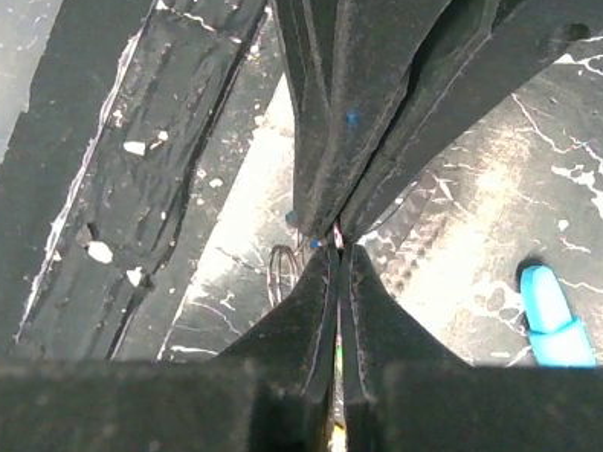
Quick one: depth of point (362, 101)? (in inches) 4.2 inches
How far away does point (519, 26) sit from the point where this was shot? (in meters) 0.089 meters
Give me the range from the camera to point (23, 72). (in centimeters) 40.2 centimeters
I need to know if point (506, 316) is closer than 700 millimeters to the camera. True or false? true
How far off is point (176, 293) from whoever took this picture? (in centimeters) 41.3 centimeters
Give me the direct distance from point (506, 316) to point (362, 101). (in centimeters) 30.1 centimeters
